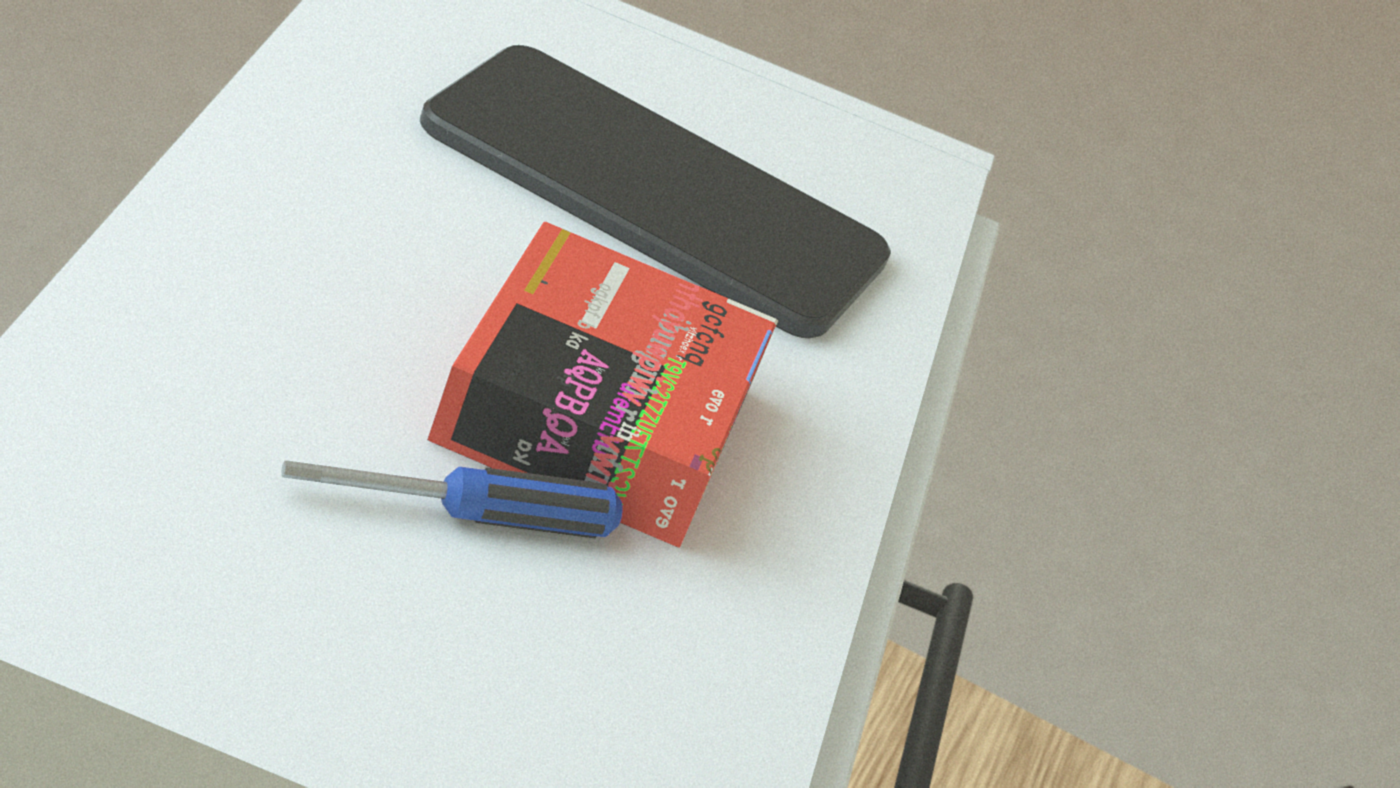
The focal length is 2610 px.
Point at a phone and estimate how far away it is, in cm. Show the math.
Pixel: (658, 188)
Endpoints: (456, 80), (858, 296)
Apparent size = √((858 - 456)² + (296 - 80)²) = 456 px
Actual size ≈ 15.4 cm
Depth = focal length · actual size / apparent size = 2610 · 15.4 / 456 = 88.1 cm
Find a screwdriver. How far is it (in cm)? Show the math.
Pixel: (492, 496)
Endpoints: (282, 468), (621, 514)
Apparent size = √((621 - 282)² + (514 - 468)²) = 342 px
Actual size ≈ 9.3 cm
Depth = focal length · actual size / apparent size = 2610 · 9.3 / 342 = 71.0 cm
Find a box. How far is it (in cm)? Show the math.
Pixel: (604, 378)
Endpoints: (477, 326), (729, 434)
Apparent size = √((729 - 477)² + (434 - 326)²) = 274 px
Actual size ≈ 7.7 cm
Depth = focal length · actual size / apparent size = 2610 · 7.7 / 274 = 73.3 cm
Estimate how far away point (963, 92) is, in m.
3.94
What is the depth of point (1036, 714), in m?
2.81
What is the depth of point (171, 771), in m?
0.62
